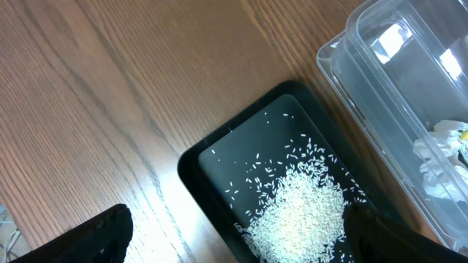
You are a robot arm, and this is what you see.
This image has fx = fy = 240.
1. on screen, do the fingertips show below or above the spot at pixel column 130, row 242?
above
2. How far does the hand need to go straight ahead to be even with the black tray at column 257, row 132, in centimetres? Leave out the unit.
21.8
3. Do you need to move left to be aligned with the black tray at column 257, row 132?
nope
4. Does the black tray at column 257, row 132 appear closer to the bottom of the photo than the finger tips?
nope
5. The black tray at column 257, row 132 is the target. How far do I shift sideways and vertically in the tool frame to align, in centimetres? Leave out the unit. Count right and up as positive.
3.0, -7.0
